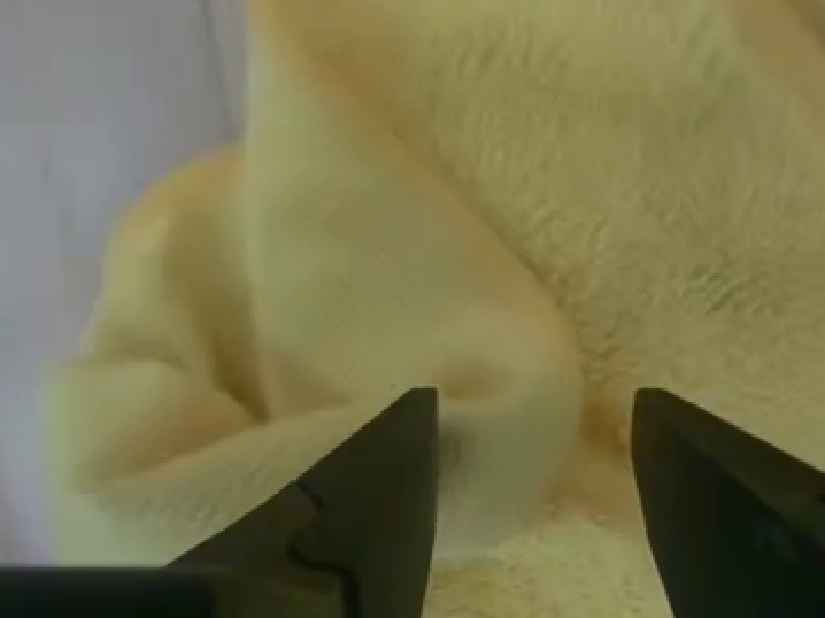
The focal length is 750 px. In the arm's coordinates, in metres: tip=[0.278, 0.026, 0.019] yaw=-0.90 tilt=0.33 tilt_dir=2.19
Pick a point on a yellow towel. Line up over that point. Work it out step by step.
Yellow towel: at (591, 182)
Spot straight below the gripper: (554, 381)
Offset right in the picture: about 0.003 m
Offset up in the picture: about 0.031 m
Picture right, in the arm's axes = (cos(yaw), sin(yaw)) = (cos(-0.90), sin(-0.90)) = (0.622, -0.783)
Picture up, in the arm's axes = (-sin(yaw), cos(yaw)) = (0.783, 0.622)
Move = offset right * picture right + offset up * picture up = 0.003 * (0.622, -0.783) + 0.031 * (0.783, 0.622) = (0.026, 0.017) m
Goal = tip + move = (0.278, 0.026) + (0.026, 0.017) = (0.304, 0.043) m
Length of the move = sqrt(0.026^2 + 0.017^2) = 0.031 m
Already lined up (within 0.02 m)? 0.031 >= 0.02, so no
